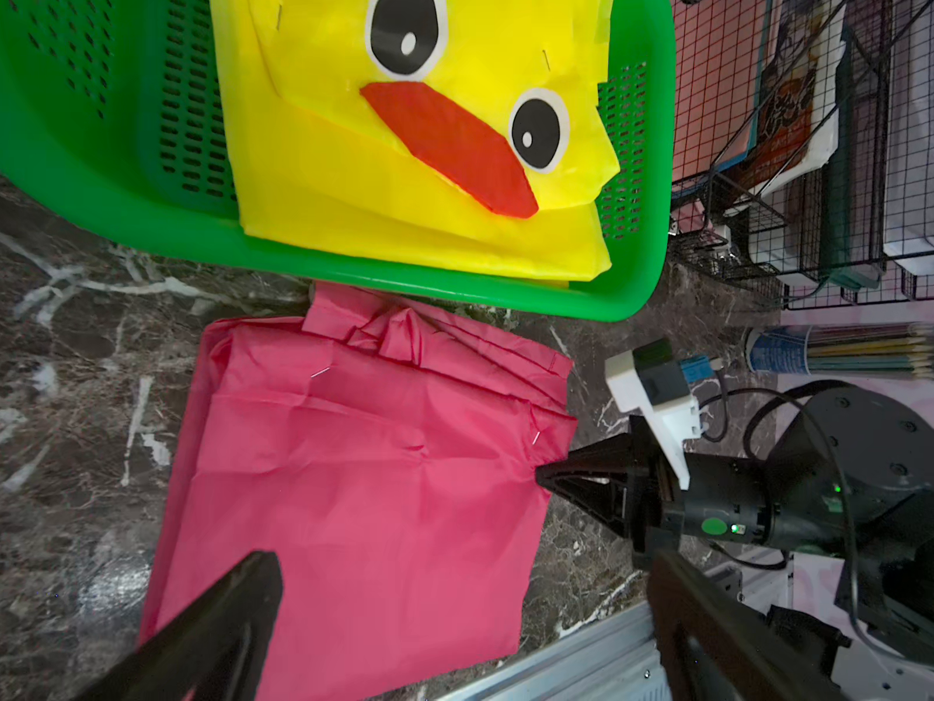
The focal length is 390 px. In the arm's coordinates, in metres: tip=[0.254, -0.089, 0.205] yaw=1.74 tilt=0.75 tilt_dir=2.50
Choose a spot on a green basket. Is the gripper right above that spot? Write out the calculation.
Green basket: pixel (76, 89)
Going straight down, the gripper lands at: (302, 440)
Offset right in the image ≈ -0.097 m
Offset up in the image ≈ 0.151 m
Image right, in the arm's axes = (cos(yaw), sin(yaw)) = (cos(1.74), sin(1.74)) = (-0.168, 0.986)
Image up, in the arm's axes = (-sin(yaw), cos(yaw)) = (-0.986, -0.168)
Move = offset right * image right + offset up * image up = -0.097 * (-0.168, 0.986) + 0.151 * (-0.986, -0.168) = (-0.133, -0.121) m
Target = tip + move = (0.254, -0.089) + (-0.133, -0.121) = (0.121, -0.210) m
Length of the move = sqrt((-0.133)^2 + (-0.121)^2) = 0.180 m
Lined up (within 0.02 m)? 0.180 >= 0.02, so no
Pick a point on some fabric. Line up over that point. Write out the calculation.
Fabric: pixel (376, 419)
Going straight down, the gripper lands at: (302, 440)
Offset right in the image ≈ 0.047 m
Offset up in the image ≈ 0.009 m
Image right, in the arm's axes = (cos(yaw), sin(yaw)) = (cos(1.74), sin(1.74)) = (-0.168, 0.986)
Image up, in the arm's axes = (-sin(yaw), cos(yaw)) = (-0.986, -0.168)
Move = offset right * image right + offset up * image up = 0.047 * (-0.168, 0.986) + 0.009 * (-0.986, -0.168) = (-0.017, 0.045) m
Target = tip + move = (0.254, -0.089) + (-0.017, 0.045) = (0.237, -0.044) m
Length of the move = sqrt((-0.017)^2 + 0.045^2) = 0.048 m
Lined up to begin with (within 0.02 m)? 0.048 >= 0.02, so no
